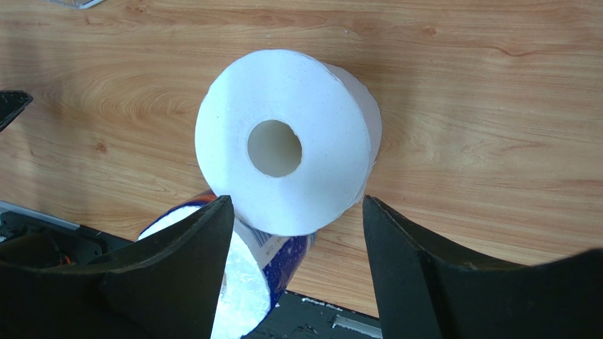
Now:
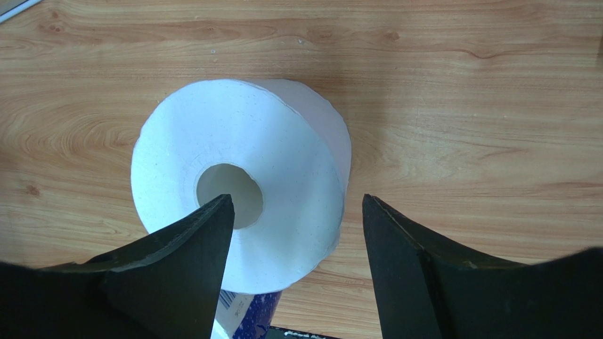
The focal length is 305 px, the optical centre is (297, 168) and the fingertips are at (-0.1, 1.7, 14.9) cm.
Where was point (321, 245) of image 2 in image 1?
[346, 195]
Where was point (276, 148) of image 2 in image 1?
[318, 109]
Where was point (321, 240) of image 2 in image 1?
[348, 192]
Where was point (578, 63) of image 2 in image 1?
out of view
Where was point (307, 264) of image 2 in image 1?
[333, 212]
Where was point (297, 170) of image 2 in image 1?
[334, 129]
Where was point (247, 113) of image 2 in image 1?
[297, 78]
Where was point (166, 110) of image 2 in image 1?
[231, 72]
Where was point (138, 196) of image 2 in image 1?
[199, 143]
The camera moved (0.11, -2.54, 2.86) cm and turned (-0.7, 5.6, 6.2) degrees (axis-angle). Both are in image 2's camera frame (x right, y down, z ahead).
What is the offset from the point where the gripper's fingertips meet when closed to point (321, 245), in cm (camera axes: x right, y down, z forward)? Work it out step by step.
Match in image 1: (346, 195)
Lens distortion: small
Without the rotation = (346, 195) rotated by (0.7, -5.6, -6.2) degrees = (318, 187)
Disparity in y = 187 - 245 = -58 px
Pixels from centre = 187 - 168 = 19 px
Depth = (focal length · move down - pixels from centre · move ahead) / disparity = (305 · (-2.54) - 19 · 2.86) / (-58) = (-774.7 - 54.34) / (-58) = -829.04 / (-58) = 14.3 cm
Right of the camera = (x - centre x) · depth / focal length = (321 - 297) · 14.3 / 305 = 1.1 cm
Down from the camera = (y - centre y) · depth / focal length = (245 - 168) · 14.3 / 305 = 3.6 cm
Offset = (right, down, depth) - fingertips = (1.1, 3.6, 14.3) - (-0.1, 1.7, 14.9) = (1.2, 1.9, -0.6) cm
If I closed now, would that point be between the fingertips? yes
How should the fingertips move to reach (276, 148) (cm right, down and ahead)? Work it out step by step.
Match in image 1: (318, 109)
Lens distortion: small
Without the rotation = (318, 109) rotated by (0.7, -5.6, -6.2) degrees = (282, 105)
Disparity in y = 105 - 148 = -43 px
Pixels from centre = 105 - 168 = -63 px
Depth = (focal length · move down - pixels from centre · move ahead) / disparity = (305 · (-2.54) - (-63) · 2.86) / (-43) = (-774.7 - (-180.18)) / (-43) = -594.52 / (-43) = 13.8 cm
Right of the camera = (x - centre x) · depth / focal length = (276 - 297) · 13.8 / 305 = -1.0 cm
Down from the camera = (y - centre y) · depth / focal length = (148 - 168) · 13.8 / 305 = -0.9 cm
Offset = (right, down, depth) - fingertips = (-1.0, -0.9, 13.8) - (-0.1, 1.7, 14.9) = (-0.9, -2.6, -1.1) cm
If I closed now, would that point be between the fingertips? no
